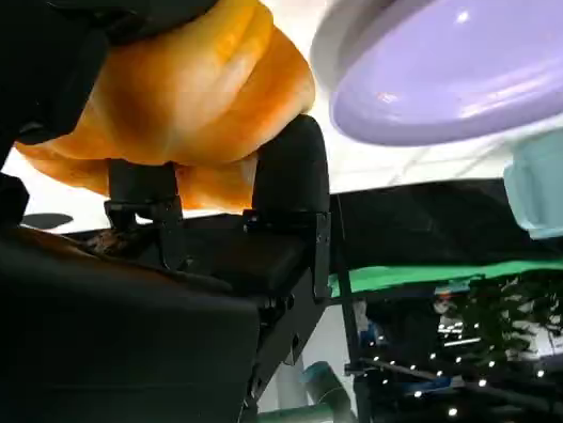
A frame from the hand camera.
### Which would the camera see as farther away: point (348,154) or point (444,120)?
point (348,154)

### Can you tell if point (292,8) is more than 5 inches away from the camera? (Y/N)
Y

### How much deeper does point (474,313) sit in the image than point (505,13)?
162.4 inches

### What distance separates point (517,350) from the camera?
166.9 inches

### Estimate the camera's range to point (473,343).
172.1 inches

### How far off is point (517,350) from point (292,8)?
193.0 inches

